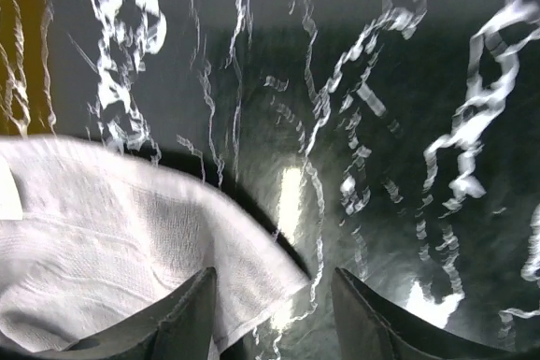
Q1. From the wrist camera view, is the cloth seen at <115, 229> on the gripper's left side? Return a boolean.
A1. True

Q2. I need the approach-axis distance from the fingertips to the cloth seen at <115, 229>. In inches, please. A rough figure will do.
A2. Roughly 4 inches

